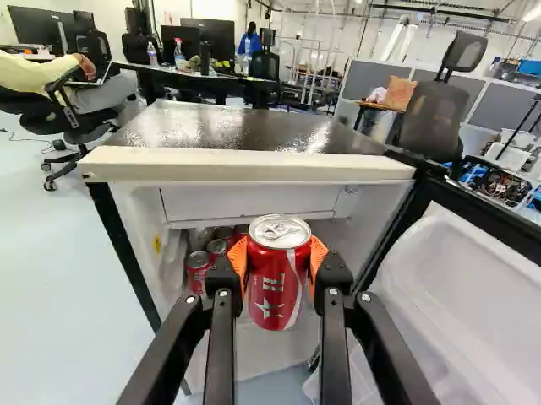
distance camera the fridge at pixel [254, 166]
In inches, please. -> Looks like 9.7 inches.
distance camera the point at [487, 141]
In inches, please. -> Looks like 109.7 inches.
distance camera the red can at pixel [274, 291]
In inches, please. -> Looks like 7.0 inches.
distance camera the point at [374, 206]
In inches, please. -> Looks like 15.9 inches.
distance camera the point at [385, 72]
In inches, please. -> Looks like 111.0 inches.
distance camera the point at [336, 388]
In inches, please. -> Looks like 3.1 inches.
